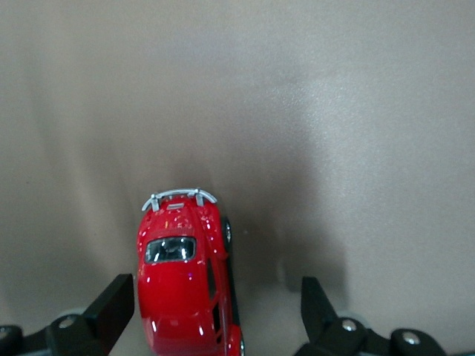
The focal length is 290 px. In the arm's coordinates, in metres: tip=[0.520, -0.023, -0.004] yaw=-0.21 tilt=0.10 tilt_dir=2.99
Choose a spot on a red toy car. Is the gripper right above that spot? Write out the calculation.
Red toy car: at (187, 293)
Going straight down, the gripper lands at: (220, 283)
Error right in the image ~ -0.007 m
Error up in the image ~ 0.017 m (as if seen from straight overhead; perspective puts the point's pixel below the landing spot)
Image right, in the arm's axes = (cos(yaw), sin(yaw)) = (cos(-0.21), sin(-0.21)) = (0.978, -0.208)
Image up, in the arm's axes = (-sin(yaw), cos(yaw)) = (0.208, 0.978)
Move = error right * image right + error up * image up = -0.007 * (0.978, -0.208) + 0.017 * (0.208, 0.978) = (-0.003, 0.018) m
Goal = tip + move = (0.520, -0.023) + (-0.003, 0.018) = (0.517, -0.005) m
Distance to move = sqrt((-0.003)**2 + 0.018**2) = 0.018 m
Lined up (within 0.02 m)? 0.018 < 0.02, so yes
